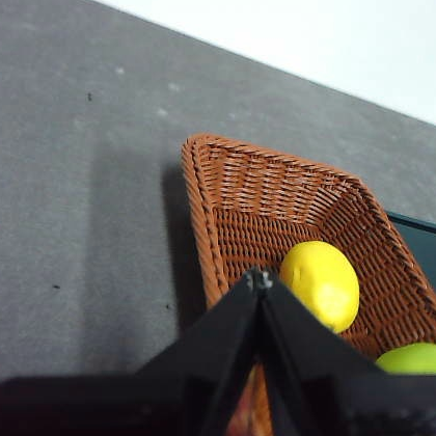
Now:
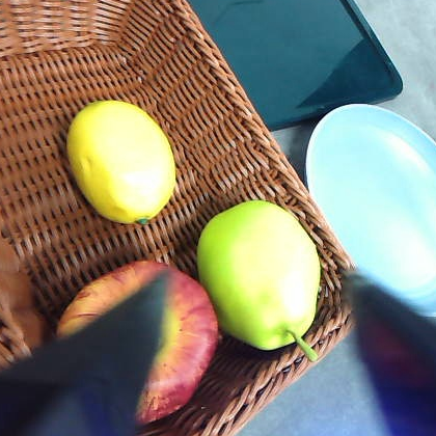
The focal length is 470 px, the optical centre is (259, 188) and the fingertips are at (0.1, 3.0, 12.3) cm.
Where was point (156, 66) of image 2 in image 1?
[346, 246]
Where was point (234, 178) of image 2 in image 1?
[404, 338]
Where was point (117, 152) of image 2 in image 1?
[323, 269]
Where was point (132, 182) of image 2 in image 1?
[329, 291]
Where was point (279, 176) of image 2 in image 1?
out of view
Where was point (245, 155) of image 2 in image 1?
[417, 318]
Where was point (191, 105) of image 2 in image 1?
[372, 275]
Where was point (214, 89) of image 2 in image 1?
[394, 264]
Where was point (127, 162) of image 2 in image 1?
[329, 277]
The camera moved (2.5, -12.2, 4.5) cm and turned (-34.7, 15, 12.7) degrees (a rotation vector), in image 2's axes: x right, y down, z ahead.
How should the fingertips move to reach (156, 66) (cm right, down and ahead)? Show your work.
Same point in image 1: (346, 246)
Lens distortion: small
Corrected for the turn = (346, 246) rotated by (34.7, -15, -12.7) degrees = (199, -65)
Shift in y = -65 - 66 = -131 px
Pixels from centre = -65 - 188 = -253 px
Depth = (focal length * move down - pixels from centre * move ahead) / shift = (470 * (-12.2) - (-253) * 4.5) / (-131) = (-5734 - (-1138.5)) / (-131) = -4595.5 / (-131) = 35.1 cm
Right of the camera = (x - centre x) * depth / focal length = (156 - 259) * 35.1 / 470 = -7.7 cm
Down from the camera = (y - centre y) * depth / focal length = (66 - 188) * 35.1 / 470 = -9.1 cm
From the fingertips = (right, down, depth) - fingertips = (-7.7, -9.1, 35.1) - (0.1, 3.0, 12.3) = (-7.8, -12.1, 22.8) cm
If I closed now, would that point be between the fingertips? no
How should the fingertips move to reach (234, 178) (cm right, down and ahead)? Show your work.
Same point in image 1: (404, 338)
Lens distortion: small
Corrected for the turn = (404, 338) rotated by (34.7, -15, -12.7) degrees = (271, 24)
Shift in y = 24 - 178 = -154 px
Pixels from centre = 24 - 188 = -164 px
Depth = (focal length * move down - pixels from centre * move ahead) / shift = (470 * (-12.2) - (-164) * 4.5) / (-154) = (-5734 - (-738)) / (-154) = -4996 / (-154) = 32.4 cm
Right of the camera = (x - centre x) * depth / focal length = (234 - 259) * 32.4 / 470 = -1.7 cm
Down from the camera = (y - centre y) * depth / focal length = (178 - 188) * 32.4 / 470 = -0.7 cm
From the fingertips = (right, down, depth) - fingertips = (-1.7, -0.7, 32.4) - (0.1, 3.0, 12.3) = (-1.8, -3.7, 20.1) cm
If I closed now, would that point be between the fingertips? no
